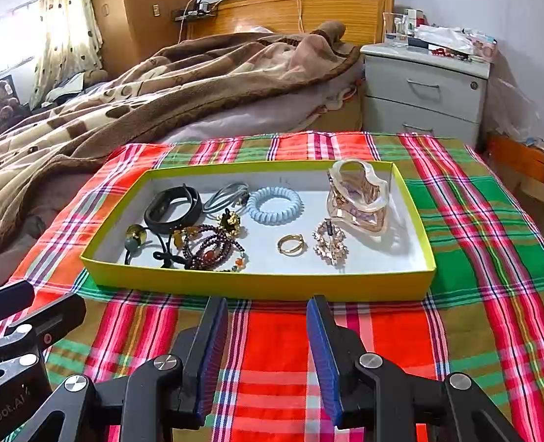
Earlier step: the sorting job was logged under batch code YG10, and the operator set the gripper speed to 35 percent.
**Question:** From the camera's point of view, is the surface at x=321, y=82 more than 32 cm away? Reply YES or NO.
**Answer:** YES

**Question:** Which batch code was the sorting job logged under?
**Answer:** Batch code YG10

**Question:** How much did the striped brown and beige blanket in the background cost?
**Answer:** The photo doesn't show what the blanket cost, so I can't tell.

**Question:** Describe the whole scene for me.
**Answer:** A shallow tray with a yellow-green rim and a pale inside sits on a bright plaid cloth, holding bands, a small ring and some beaded or jewelry-like items. Black gripper fingers reach in from the bottom of the view. Behind the cloth are a striped brown and beige blanket, wooden furniture and a grey drawer unit with things on top.

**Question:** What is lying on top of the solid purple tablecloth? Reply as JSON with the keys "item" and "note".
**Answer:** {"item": "a shallow tray holding small accessories", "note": "the cloth is not solid purple; it is a multicolored plaid with red and green"}

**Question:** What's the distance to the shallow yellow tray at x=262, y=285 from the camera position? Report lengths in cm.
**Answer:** 19.9 cm

